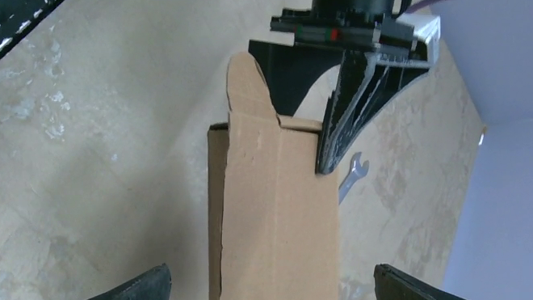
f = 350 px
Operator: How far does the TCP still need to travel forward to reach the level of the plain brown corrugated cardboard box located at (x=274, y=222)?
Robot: approximately 3.7 cm
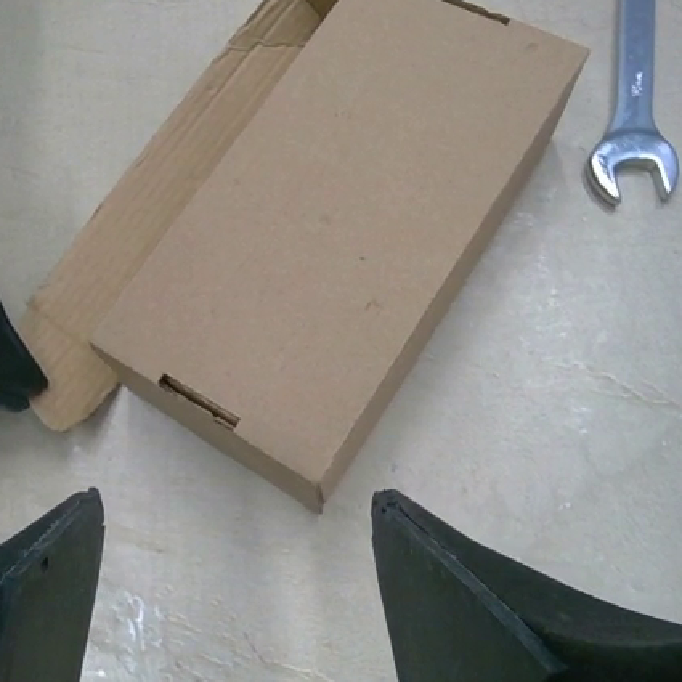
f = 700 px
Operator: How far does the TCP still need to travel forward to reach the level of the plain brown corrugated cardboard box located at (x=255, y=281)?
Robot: approximately 9.6 cm
